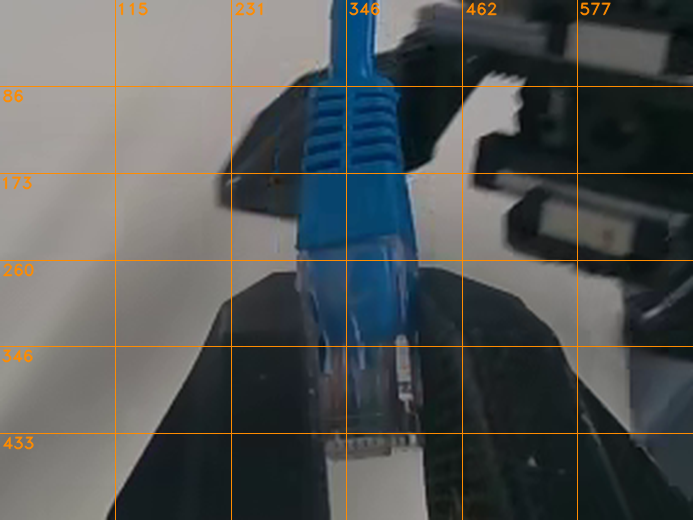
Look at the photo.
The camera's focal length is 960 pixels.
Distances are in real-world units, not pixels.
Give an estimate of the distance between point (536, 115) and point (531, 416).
14.6 centimetres
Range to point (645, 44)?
18.3 centimetres
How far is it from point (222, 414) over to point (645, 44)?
14.0 centimetres
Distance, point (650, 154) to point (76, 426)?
14.8 centimetres
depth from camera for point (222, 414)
7.2 centimetres
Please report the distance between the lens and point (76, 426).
23.7 centimetres
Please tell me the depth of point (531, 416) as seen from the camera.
7.2 centimetres
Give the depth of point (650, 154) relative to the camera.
19.4 centimetres
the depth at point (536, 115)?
20.9 centimetres
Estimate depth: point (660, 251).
18.8 centimetres
